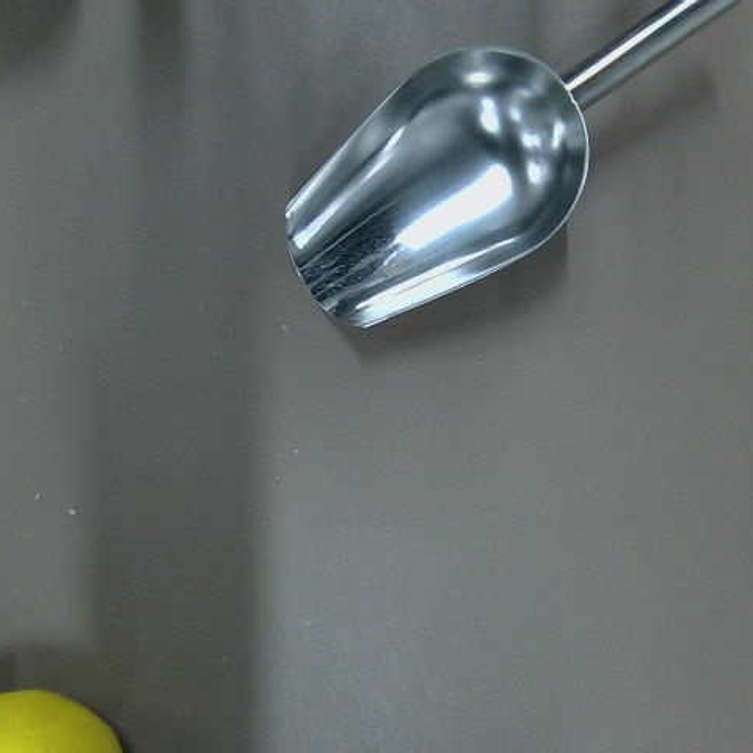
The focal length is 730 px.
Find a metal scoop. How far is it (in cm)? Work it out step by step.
Position in the image: (449, 181)
Edges: (435, 60), (576, 200)
Span in the image = sqrt((576 - 435)^2 + (200 - 60)^2) = 199 px
Physical span: about 9.0 cm
Depth = focal length * physical span / span in the image = 730 * 9.0 / 199 = 33.0 cm
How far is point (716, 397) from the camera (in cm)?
36.5
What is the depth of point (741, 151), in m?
0.363
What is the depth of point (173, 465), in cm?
36.9
